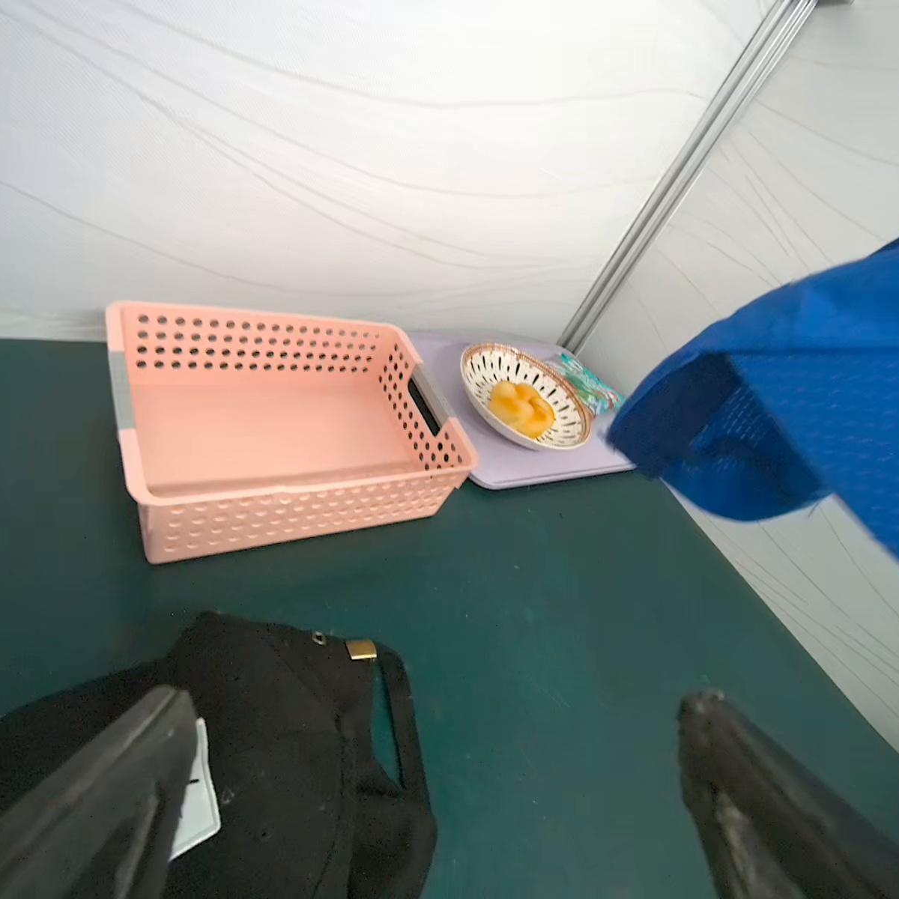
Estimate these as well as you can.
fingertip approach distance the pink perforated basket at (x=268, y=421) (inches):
15.4
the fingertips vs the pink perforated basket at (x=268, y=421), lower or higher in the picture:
lower
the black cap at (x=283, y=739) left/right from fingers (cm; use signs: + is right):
-7.8
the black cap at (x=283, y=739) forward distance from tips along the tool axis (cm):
10.5
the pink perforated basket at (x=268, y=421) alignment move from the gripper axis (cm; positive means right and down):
-16.4, 12.7
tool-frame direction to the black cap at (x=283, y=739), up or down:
down
